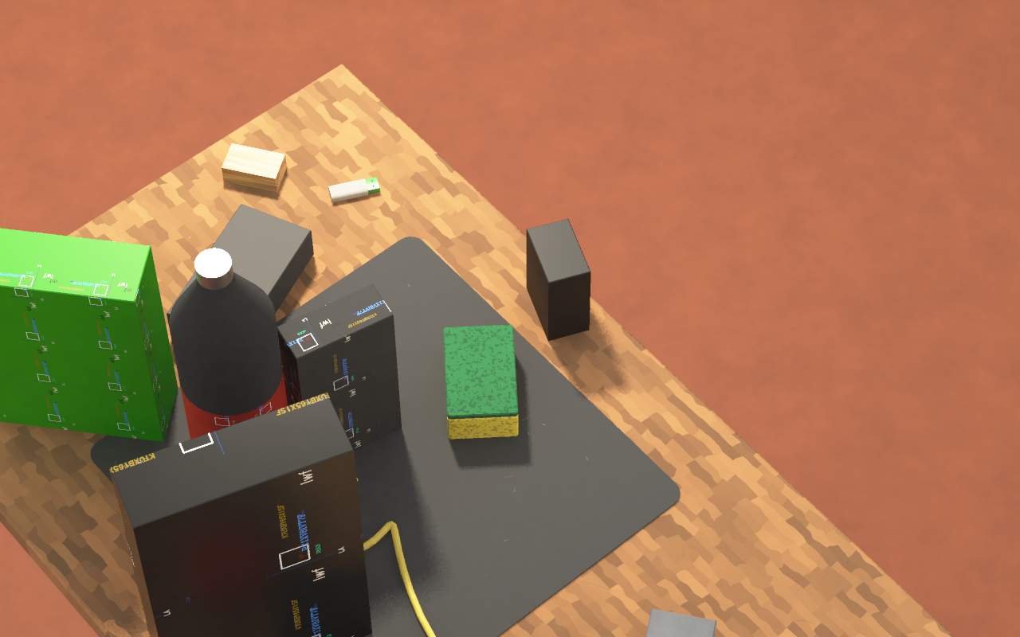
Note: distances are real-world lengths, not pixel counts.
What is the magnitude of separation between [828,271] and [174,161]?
84.6 centimetres

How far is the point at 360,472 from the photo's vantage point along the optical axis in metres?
2.418

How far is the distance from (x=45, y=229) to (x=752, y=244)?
2.917 feet

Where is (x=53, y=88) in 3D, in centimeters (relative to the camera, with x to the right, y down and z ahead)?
(-59.8, -30.1, 353.4)

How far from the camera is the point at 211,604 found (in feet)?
7.144

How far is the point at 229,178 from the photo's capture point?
2.609 metres

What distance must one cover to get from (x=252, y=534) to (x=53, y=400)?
14.43 inches

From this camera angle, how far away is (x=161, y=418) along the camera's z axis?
2417 mm

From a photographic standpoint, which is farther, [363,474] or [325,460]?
[363,474]

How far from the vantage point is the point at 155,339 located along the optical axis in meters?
2.357

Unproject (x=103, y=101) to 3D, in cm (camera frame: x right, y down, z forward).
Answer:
(-53.1, -28.3, 352.1)

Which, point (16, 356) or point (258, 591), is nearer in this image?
point (258, 591)

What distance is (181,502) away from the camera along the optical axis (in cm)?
205.7

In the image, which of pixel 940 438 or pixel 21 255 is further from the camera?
pixel 940 438

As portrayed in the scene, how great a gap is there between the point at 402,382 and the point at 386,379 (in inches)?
4.10

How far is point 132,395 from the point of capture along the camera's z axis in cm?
238.1

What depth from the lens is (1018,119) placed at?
3.493 m
